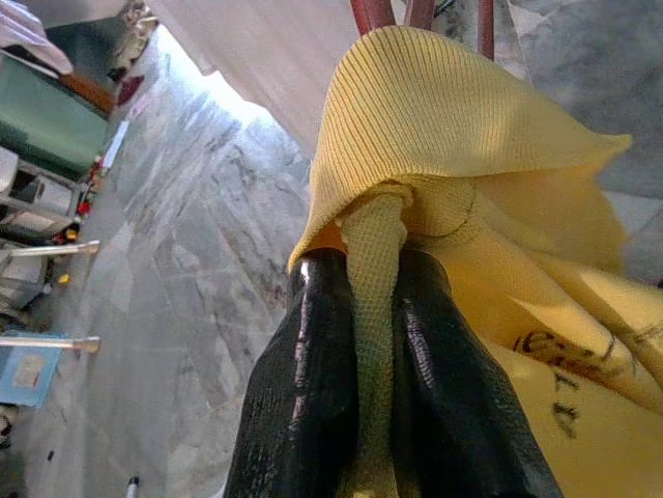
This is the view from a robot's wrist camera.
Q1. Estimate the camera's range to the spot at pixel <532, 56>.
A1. The depth of the spot at pixel <532, 56> is 0.967 m.

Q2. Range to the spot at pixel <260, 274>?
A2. The camera is separated from the spot at pixel <260, 274> by 1.196 m.

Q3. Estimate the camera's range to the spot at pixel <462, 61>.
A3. The camera is separated from the spot at pixel <462, 61> by 0.091 m.

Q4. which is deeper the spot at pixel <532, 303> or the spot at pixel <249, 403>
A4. Between the spot at pixel <249, 403> and the spot at pixel <532, 303>, the one that lies farther from the camera is the spot at pixel <532, 303>.

